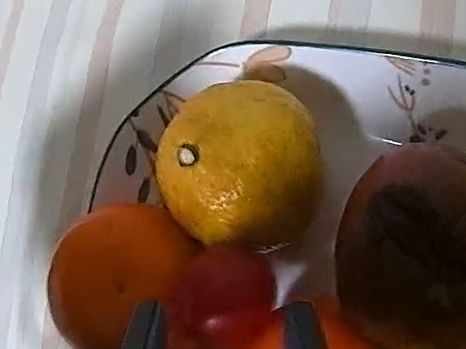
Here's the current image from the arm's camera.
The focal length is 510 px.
Query: is the small red tomato at (223,301) thinner than 0.047 meters across
a. No
b. Yes
Result: b
Query: Please tell me the depth of the small red tomato at (223,301) as seen from the camera.
a. 0.22 meters
b. 0.14 meters
Result: b
